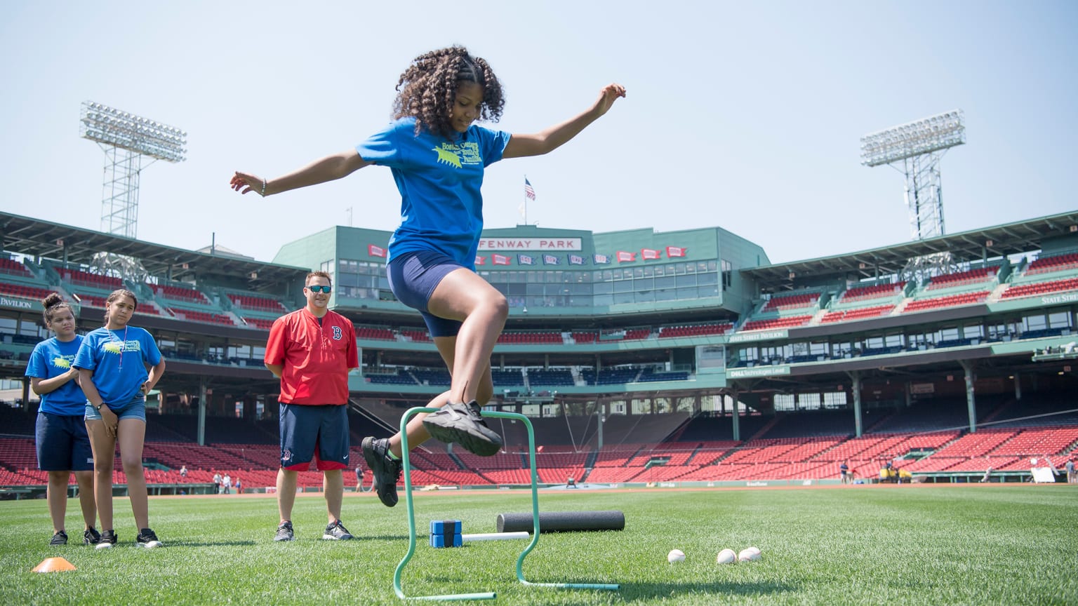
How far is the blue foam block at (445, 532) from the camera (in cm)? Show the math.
Edge pixels: (429, 538), (462, 538)
Actual size ≈ 17.4 cm
Size in the image = 462 - 429 = 33 px
Focal length ≈ 760 px
Depth = focal length * actual size / size in the image = 760 * 17.4 / 33 = 400.7 cm
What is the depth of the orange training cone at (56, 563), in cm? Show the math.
Edge pixels: (31, 570), (76, 567)
Actual size ≈ 26.8 cm
Size in the image = sqrt((76 - 31)^2 + (570 - 567)^2) = 45 px
Depth = focal length * actual size / size in the image = 760 * 26.8 / 45 = 452.6 cm
